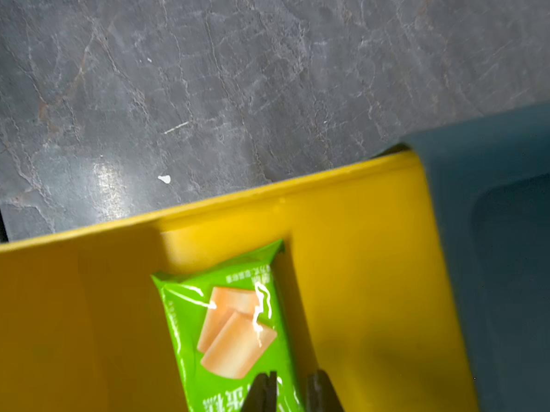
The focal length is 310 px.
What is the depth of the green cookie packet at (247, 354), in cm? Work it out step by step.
Physical size ≈ 4.1 cm
Edges: (179, 369), (288, 346)
Apparent size = √((288 - 179)² + (369 - 346)²) = 111 px
Distance = focal length × physical size / apparent size = 310 × 4.1 / 111 = 11.5 cm
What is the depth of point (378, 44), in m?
0.293
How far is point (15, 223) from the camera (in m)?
0.261
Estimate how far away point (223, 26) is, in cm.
27.8
